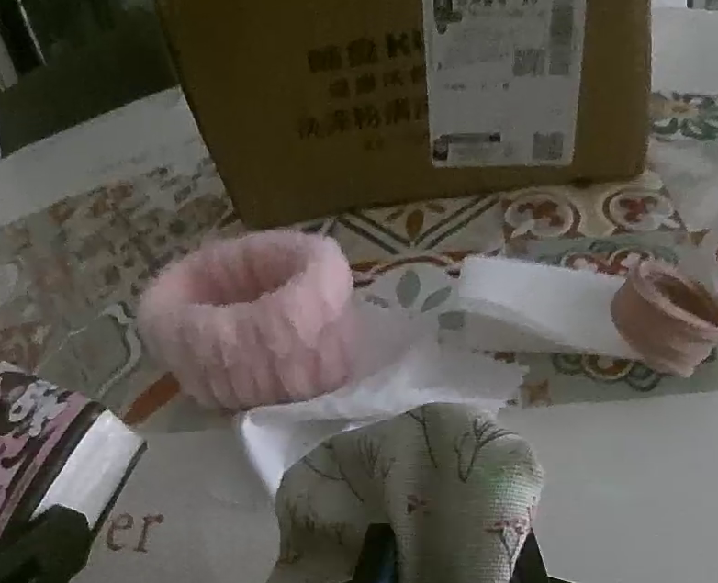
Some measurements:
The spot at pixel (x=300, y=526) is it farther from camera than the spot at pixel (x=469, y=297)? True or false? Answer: False.
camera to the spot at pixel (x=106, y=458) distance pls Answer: 13.7 centimetres.
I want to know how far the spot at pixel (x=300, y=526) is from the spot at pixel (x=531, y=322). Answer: 9.9 centimetres.
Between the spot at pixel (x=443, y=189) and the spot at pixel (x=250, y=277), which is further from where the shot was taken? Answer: The spot at pixel (x=443, y=189).
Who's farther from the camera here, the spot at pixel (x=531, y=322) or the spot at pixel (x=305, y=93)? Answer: The spot at pixel (x=305, y=93).
